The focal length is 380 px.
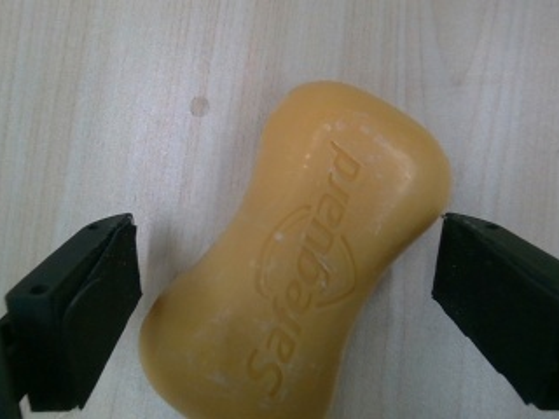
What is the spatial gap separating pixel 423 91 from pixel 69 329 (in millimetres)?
117

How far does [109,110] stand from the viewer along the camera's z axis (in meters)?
0.113

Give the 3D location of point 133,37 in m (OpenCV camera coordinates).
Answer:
(-0.046, -0.054, 0.116)

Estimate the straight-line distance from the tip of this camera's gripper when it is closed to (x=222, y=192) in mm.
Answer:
22

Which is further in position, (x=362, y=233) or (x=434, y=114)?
(x=434, y=114)

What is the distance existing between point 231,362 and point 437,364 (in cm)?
6.9

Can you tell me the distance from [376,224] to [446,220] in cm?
1.6

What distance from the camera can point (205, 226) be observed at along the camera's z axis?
4.47 inches

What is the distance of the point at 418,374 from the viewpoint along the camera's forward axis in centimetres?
11.8

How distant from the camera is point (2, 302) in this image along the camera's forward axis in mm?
106

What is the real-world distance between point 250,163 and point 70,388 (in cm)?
7.5

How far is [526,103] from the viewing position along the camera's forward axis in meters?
0.127

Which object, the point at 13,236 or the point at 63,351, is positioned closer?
the point at 63,351

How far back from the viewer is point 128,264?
8.5 cm

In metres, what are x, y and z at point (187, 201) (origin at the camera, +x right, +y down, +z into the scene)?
(-0.028, -0.002, 0.114)

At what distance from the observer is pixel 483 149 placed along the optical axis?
12.5 cm

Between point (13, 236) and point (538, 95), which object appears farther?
point (538, 95)

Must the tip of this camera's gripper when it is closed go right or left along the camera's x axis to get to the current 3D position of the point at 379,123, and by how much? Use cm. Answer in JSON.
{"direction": "right", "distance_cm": 2.3}

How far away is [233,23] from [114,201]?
0.067 m

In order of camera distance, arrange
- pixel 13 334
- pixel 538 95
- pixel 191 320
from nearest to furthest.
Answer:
pixel 13 334
pixel 191 320
pixel 538 95

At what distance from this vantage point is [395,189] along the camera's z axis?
9.2cm

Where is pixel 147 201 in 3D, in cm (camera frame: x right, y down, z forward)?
(-4.0, -0.2, 11.2)

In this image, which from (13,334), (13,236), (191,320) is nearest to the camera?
(13,334)

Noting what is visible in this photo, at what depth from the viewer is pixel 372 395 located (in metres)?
0.116

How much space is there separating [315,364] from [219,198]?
0.178 feet

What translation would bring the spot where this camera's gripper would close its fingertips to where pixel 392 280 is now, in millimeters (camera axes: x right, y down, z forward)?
(33, 14, 5)

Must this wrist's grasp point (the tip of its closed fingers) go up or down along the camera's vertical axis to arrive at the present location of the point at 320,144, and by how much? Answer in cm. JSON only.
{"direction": "up", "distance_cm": 2.3}
